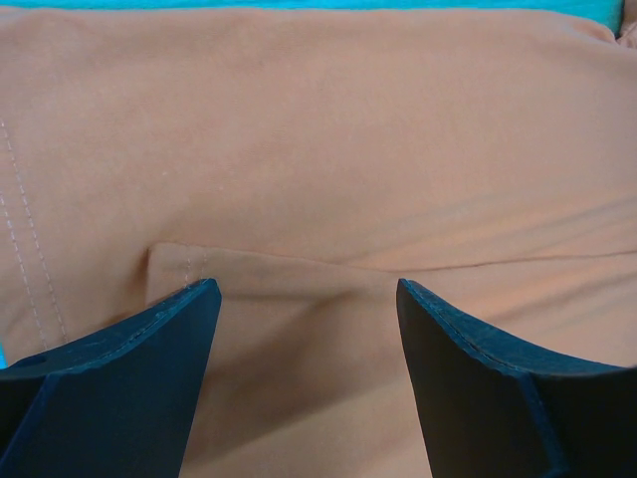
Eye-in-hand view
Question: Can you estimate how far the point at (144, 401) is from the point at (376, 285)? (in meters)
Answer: About 0.111m apart.

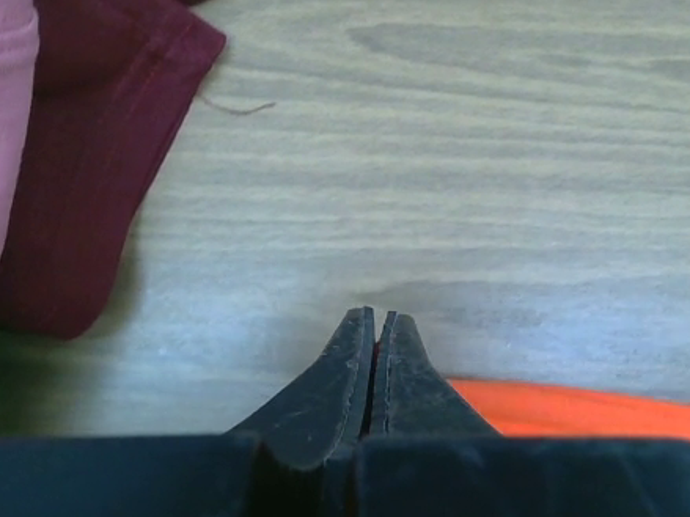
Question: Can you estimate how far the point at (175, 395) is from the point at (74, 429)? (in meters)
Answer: About 0.032m apart.

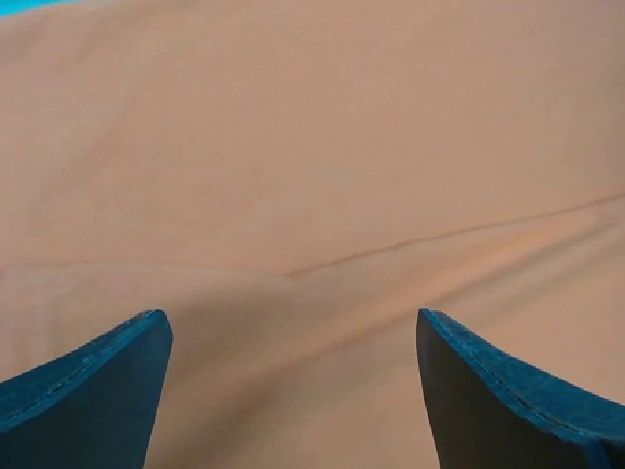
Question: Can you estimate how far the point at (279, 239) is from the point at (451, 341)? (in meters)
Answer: About 0.118m apart.

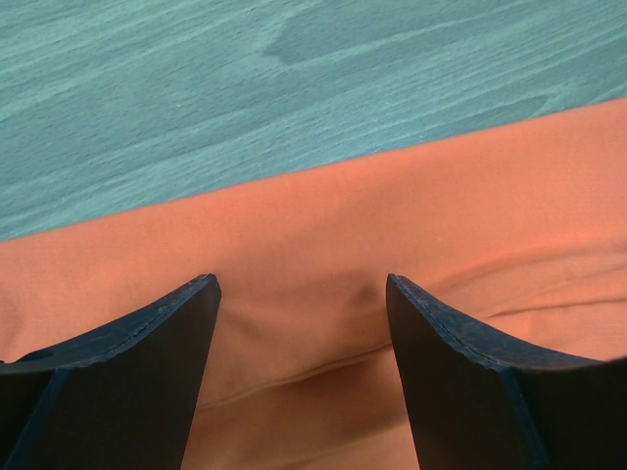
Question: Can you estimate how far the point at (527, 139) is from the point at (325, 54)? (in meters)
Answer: About 0.104m apart.

